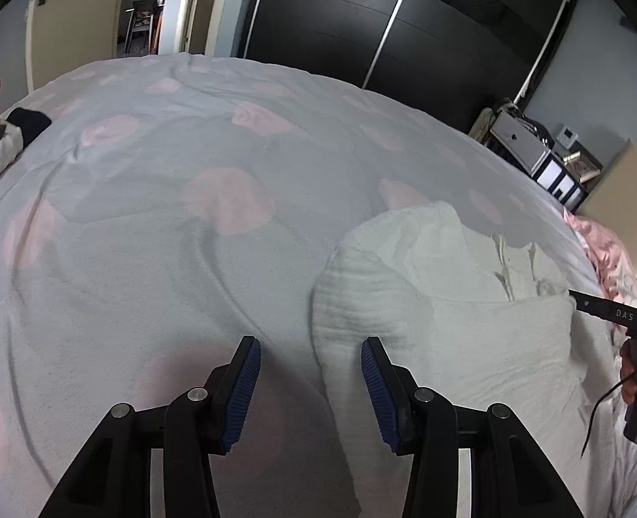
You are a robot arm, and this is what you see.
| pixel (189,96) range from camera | 28 centimeters |
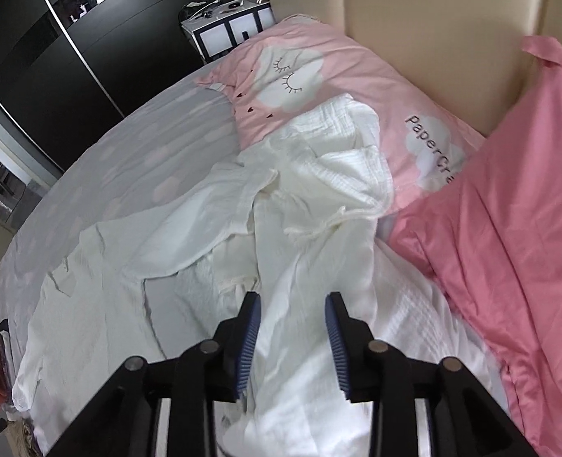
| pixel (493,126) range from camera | 30 centimeters |
